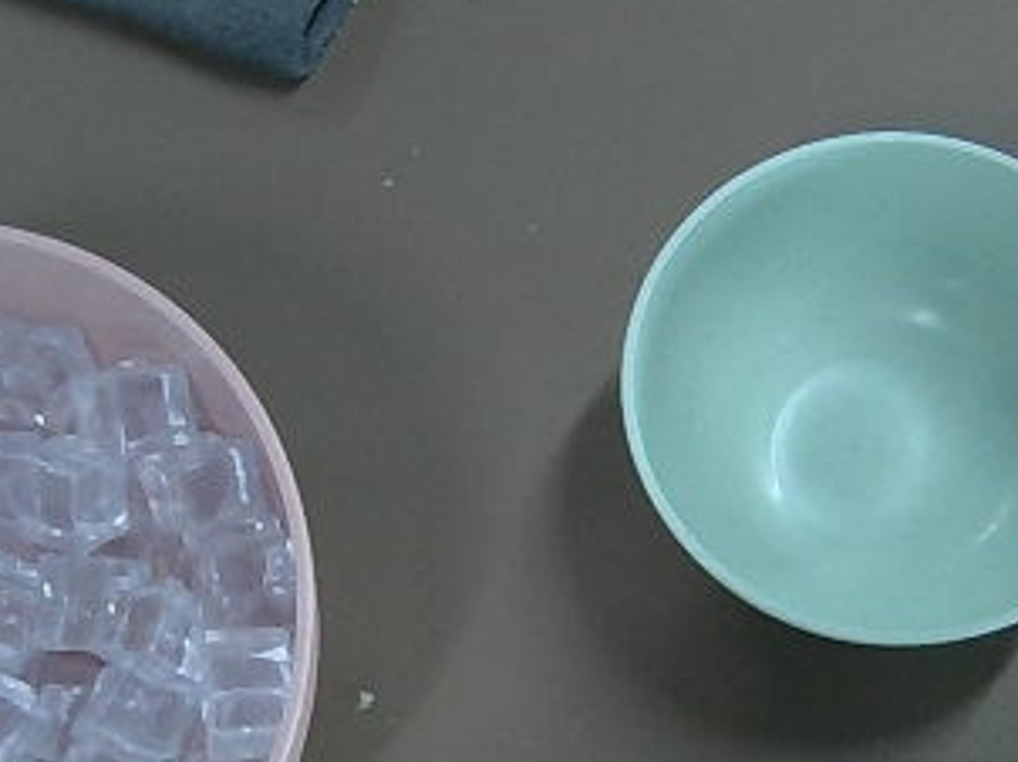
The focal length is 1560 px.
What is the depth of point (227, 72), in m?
0.484
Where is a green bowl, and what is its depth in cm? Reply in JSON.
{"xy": [901, 362], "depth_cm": 43.5}
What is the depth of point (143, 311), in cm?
36.7
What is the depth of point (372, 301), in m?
0.461
